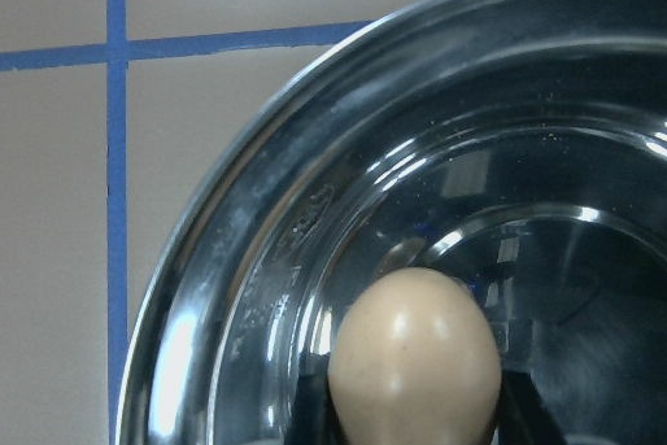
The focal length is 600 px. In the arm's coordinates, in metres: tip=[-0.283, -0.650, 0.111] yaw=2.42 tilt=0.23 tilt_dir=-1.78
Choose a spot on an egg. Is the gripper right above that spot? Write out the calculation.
Egg: pixel (415, 360)
Spot straight below the gripper: (412, 411)
Error right in the picture: about 0.002 m
Error up in the picture: about 0.016 m
Picture right, in the arm's axes = (cos(yaw), sin(yaw)) = (cos(2.42), sin(2.42)) = (-0.751, 0.661)
Picture up, in the arm's axes = (-sin(yaw), cos(yaw)) = (-0.661, -0.751)
Move = error right * picture right + error up * picture up = 0.002 * (-0.751, 0.661) + 0.016 * (-0.661, -0.751) = (-0.012, -0.011) m
New position = tip + move = (-0.283, -0.650) + (-0.012, -0.011) = (-0.295, -0.661) m
Distance to move = sqrt((-0.012)^2 + (-0.011)^2) = 0.016 m
Lined up (within 0.02 m)? 0.016 < 0.02, so yes
